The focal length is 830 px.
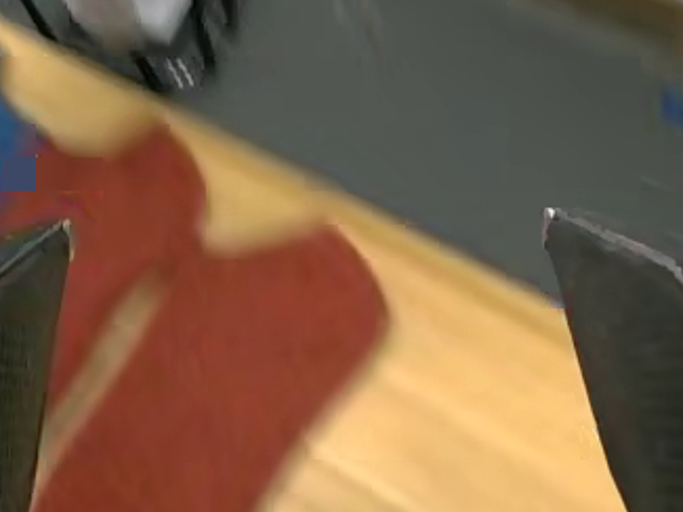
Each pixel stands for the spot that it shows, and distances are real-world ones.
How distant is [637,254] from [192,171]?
0.988 feet

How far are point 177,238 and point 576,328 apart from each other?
0.888 ft

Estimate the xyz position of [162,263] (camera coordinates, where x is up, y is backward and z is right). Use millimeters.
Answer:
(-3, -352, -77)

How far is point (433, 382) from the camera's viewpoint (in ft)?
1.103

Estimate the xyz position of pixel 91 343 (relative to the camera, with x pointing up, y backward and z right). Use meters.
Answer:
(-0.036, -0.339, -0.104)

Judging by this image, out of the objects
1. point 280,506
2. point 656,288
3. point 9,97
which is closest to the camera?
point 656,288

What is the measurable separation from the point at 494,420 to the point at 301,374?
0.247ft

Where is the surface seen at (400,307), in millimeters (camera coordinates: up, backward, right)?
(-20, -348, 23)

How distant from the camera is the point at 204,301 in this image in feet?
1.128

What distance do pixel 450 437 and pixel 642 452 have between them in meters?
0.245

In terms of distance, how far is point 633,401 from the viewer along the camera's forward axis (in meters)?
0.089

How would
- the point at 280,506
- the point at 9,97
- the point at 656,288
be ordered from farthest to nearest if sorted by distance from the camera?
the point at 9,97, the point at 280,506, the point at 656,288

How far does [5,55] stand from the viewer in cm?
40.0

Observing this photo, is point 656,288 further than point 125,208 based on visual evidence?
No

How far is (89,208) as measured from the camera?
14.18 inches

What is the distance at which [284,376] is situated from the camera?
12.91 inches

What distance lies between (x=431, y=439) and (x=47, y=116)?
0.233 metres

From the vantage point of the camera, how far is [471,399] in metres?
0.334

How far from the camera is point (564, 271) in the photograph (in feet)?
0.347

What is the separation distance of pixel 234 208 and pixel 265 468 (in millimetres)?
113

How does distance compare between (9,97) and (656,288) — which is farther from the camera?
(9,97)

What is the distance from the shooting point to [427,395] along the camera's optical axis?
1.097 ft
